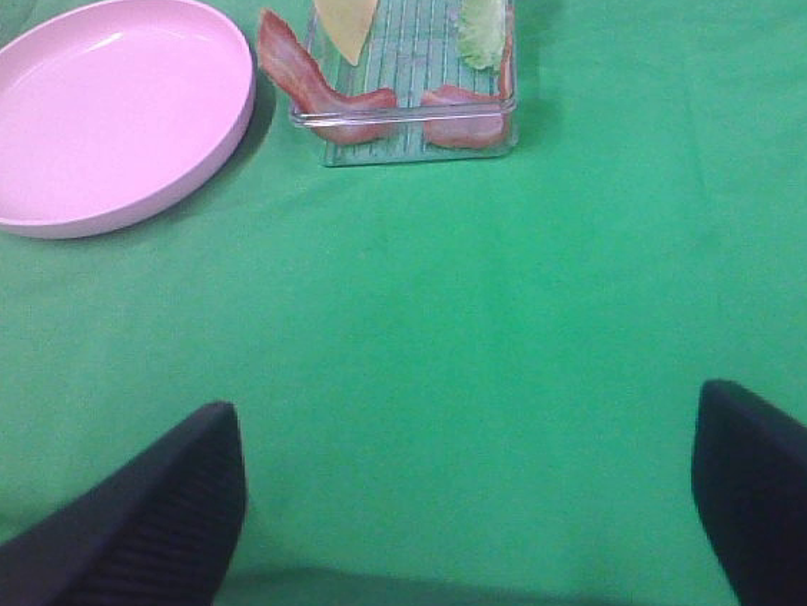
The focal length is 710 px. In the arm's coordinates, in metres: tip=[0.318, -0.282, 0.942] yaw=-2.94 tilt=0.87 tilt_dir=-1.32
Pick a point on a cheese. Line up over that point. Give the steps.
Cheese: at (345, 2)
Spot straight below the gripper: (468, 571)
Offset right in the picture ≈ -0.080 m
Offset up in the picture ≈ 0.363 m
Picture right, in the arm's axes = (cos(yaw), sin(yaw)) = (cos(-2.94), sin(-2.94)) = (-0.980, -0.200)
Picture up, in the arm's axes = (-sin(yaw), cos(yaw)) = (0.200, -0.980)
Move = offset right × picture right + offset up × picture up = -0.080 × (-0.980, -0.200) + 0.363 × (0.200, -0.980) = (0.151, -0.340) m
Target = tip + move = (0.318, -0.282) + (0.151, -0.340) = (0.469, -0.622) m
Distance to move = √(0.151² + (-0.340)²) = 0.372 m
Lined up before moving (within 0.02 m)? 0.372 ≥ 0.02, so no
